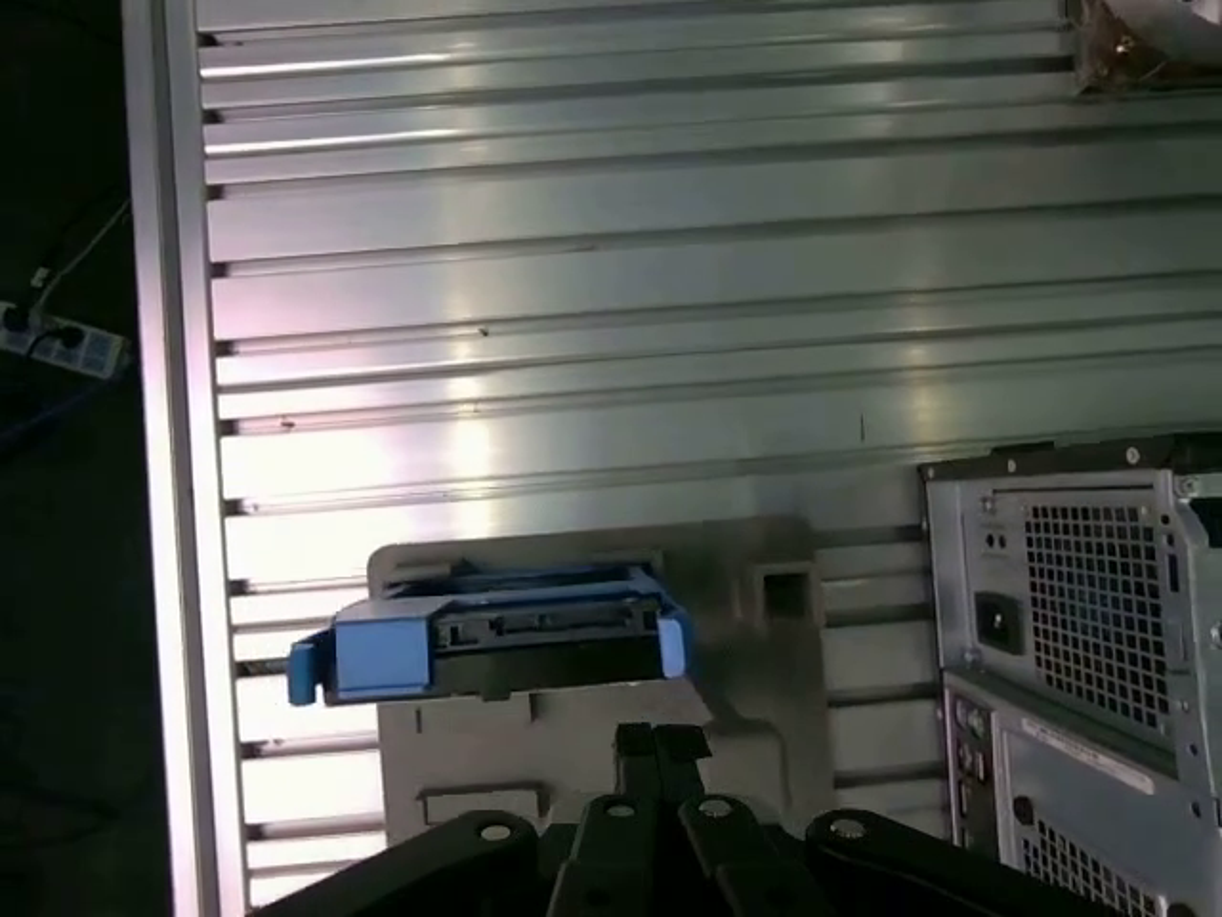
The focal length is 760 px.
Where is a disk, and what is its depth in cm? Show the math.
Location: (508, 640)
Edge pixels: (291, 651), (687, 621)
Size in the image = sqrt((687 - 291)^2 + (651 - 621)^2) = 397 px
Actual size ≈ 11.0 cm
Depth = focal length * actual size / size in the image = 760 * 11.0 / 397 = 21.1 cm
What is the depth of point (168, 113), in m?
0.385
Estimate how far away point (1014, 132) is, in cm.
39.0
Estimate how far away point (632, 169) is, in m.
0.384
